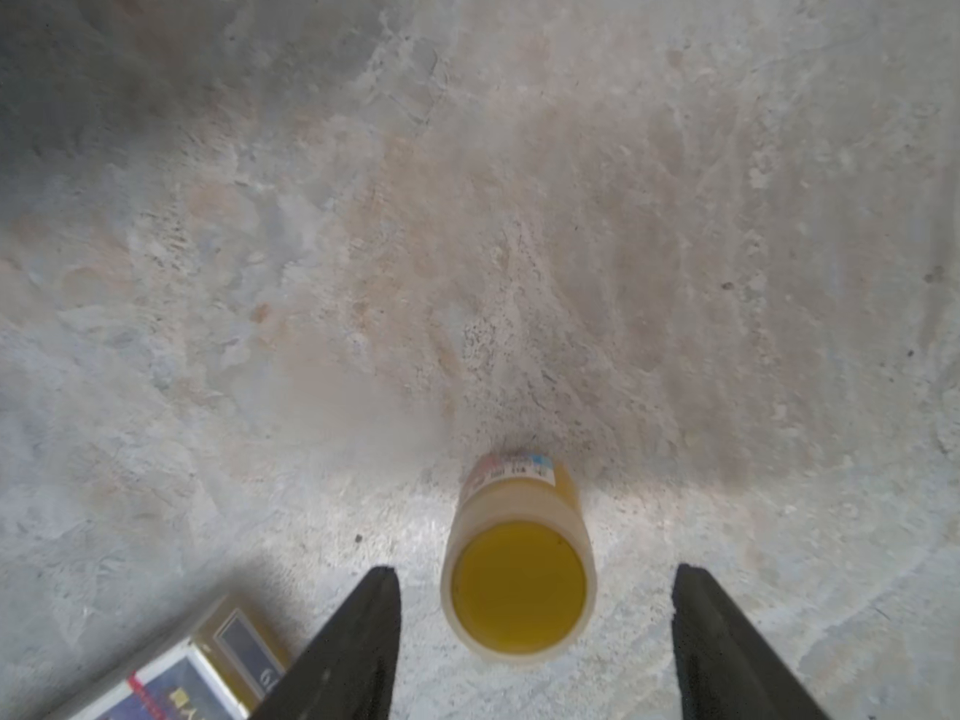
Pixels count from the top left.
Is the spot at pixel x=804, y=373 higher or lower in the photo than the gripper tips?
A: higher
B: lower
A
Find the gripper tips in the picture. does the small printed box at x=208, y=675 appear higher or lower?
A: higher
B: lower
B
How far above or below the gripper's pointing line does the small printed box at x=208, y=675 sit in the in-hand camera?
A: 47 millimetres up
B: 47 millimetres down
B
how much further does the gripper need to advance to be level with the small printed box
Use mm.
9 millimetres
